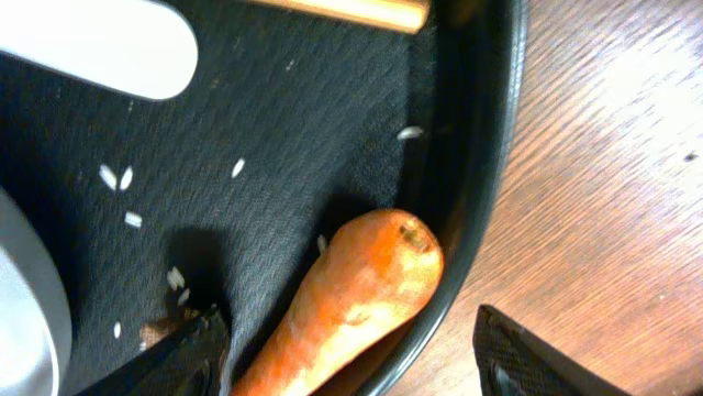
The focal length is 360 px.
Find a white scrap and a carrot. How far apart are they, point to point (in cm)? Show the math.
White scrap: at (105, 174), depth ≈ 11.4 cm
Carrot: at (371, 278), depth ≈ 9.0 cm
Gap in the image plane ≈ 8.9 cm
Depth gap = 11.4 - 9.0 = 2.4 cm
Total distance = √(gap in the image plane² + depth gap²) = √(8.9² + 2.4²) = 9.2 cm
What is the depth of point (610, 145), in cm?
10.9
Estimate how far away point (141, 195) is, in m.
0.117
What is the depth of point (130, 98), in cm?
10.3
